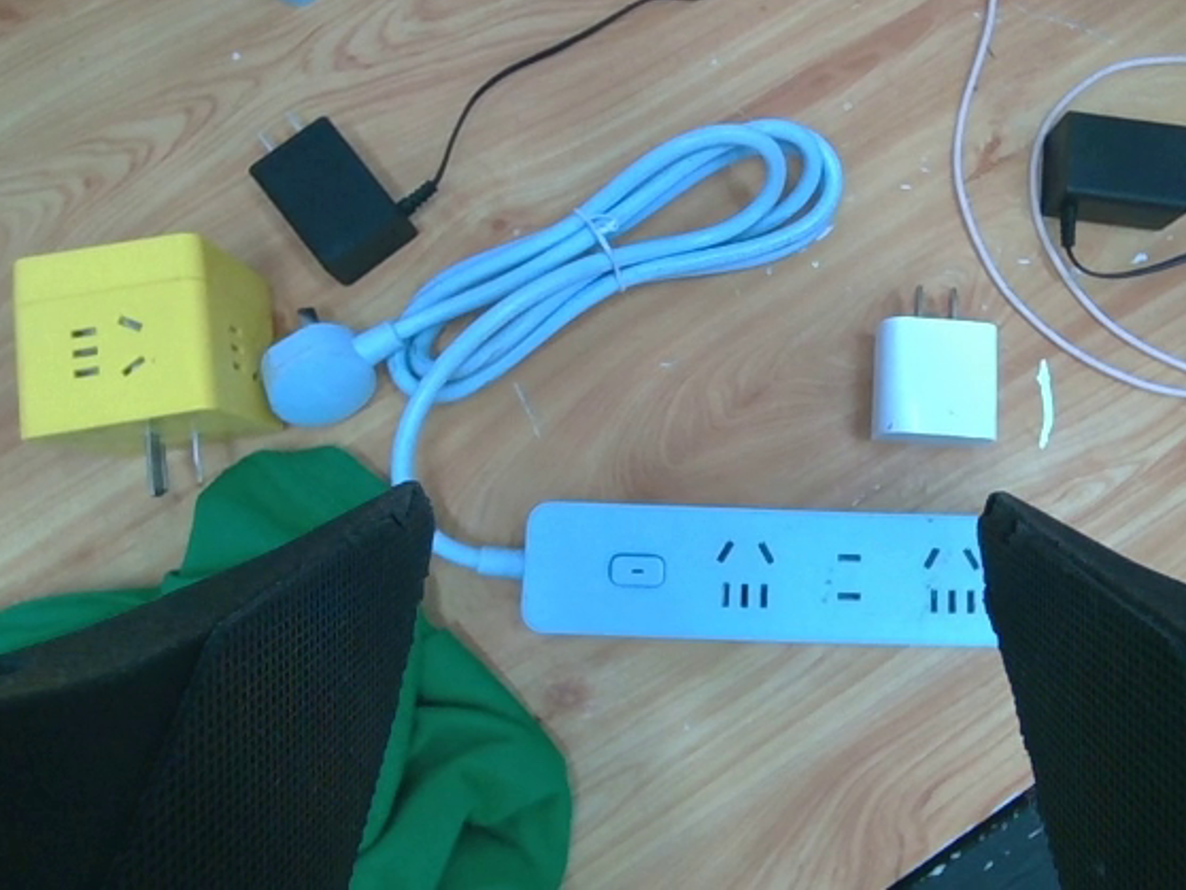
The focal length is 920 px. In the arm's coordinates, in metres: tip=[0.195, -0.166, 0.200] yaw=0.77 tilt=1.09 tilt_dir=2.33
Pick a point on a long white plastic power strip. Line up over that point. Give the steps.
Long white plastic power strip: at (640, 570)
Spot straight below the gripper: (692, 551)
Error right in the image ≈ -0.017 m
Error up in the image ≈ -0.007 m
Image right, in the arm's axes = (cos(yaw), sin(yaw)) = (cos(0.77), sin(0.77)) = (0.718, 0.696)
Image up, in the arm's axes = (-sin(yaw), cos(yaw)) = (-0.696, 0.718)
Move = error right · image right + error up · image up = -0.017 · (0.718, 0.696) + (-0.007) · (-0.696, 0.718) = (-0.007, -0.017) m
Target = tip + move = (0.195, -0.166) + (-0.007, -0.017) = (0.188, -0.183) m
Length of the move = √((-0.007)² + (-0.017)²) = 0.018 m
Lined up before the move (within 0.02 m)? 0.018 < 0.02, so yes
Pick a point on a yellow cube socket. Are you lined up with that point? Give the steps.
Yellow cube socket: at (141, 315)
Spot straight below the gripper: (692, 551)
Error right in the image ≈ -0.174 m
Error up in the image ≈ 0.065 m
Image right, in the arm's axes = (cos(yaw), sin(yaw)) = (cos(0.77), sin(0.77)) = (0.718, 0.696)
Image up, in the arm's axes = (-sin(yaw), cos(yaw)) = (-0.696, 0.718)
Move = error right · image right + error up · image up = -0.174 · (0.718, 0.696) + 0.065 · (-0.696, 0.718) = (-0.170, -0.074) m
Target = tip + move = (0.195, -0.166) + (-0.170, -0.074) = (0.025, -0.240) m
Length of the move = √((-0.170)² + (-0.074)²) = 0.185 m
Lined up (within 0.02 m)? 0.185 ≥ 0.02, so no
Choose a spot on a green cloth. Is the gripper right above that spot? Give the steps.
Green cloth: at (466, 831)
Spot straight below the gripper: (692, 551)
Error right in the image ≈ -0.070 m
Error up in the image ≈ -0.091 m
Image right, in the arm's axes = (cos(yaw), sin(yaw)) = (cos(0.77), sin(0.77)) = (0.718, 0.696)
Image up, in the arm's axes = (-sin(yaw), cos(yaw)) = (-0.696, 0.718)
Move = error right · image right + error up · image up = -0.070 · (0.718, 0.696) + (-0.091) · (-0.696, 0.718) = (0.013, -0.114) m
Target = tip + move = (0.195, -0.166) + (0.013, -0.114) = (0.208, -0.280) m
Length of the move = √(0.013² + (-0.114)²) = 0.115 m
Lined up (within 0.02 m)? 0.115 ≥ 0.02, so no
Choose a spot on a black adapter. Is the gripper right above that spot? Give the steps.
Black adapter: at (347, 219)
Spot straight below the gripper: (692, 551)
Error right in the image ≈ -0.125 m
Error up in the image ≈ 0.112 m
Image right, in the arm's axes = (cos(yaw), sin(yaw)) = (cos(0.77), sin(0.77)) = (0.718, 0.696)
Image up, in the arm's axes = (-sin(yaw), cos(yaw)) = (-0.696, 0.718)
Move = error right · image right + error up · image up = -0.125 · (0.718, 0.696) + 0.112 · (-0.696, 0.718) = (-0.168, -0.007) m
Target = tip + move = (0.195, -0.166) + (-0.168, -0.007) = (0.027, -0.173) m
Length of the move = √((-0.168)² + (-0.007)²) = 0.168 m
Lined up (within 0.02 m)? 0.168 ≥ 0.02, so no
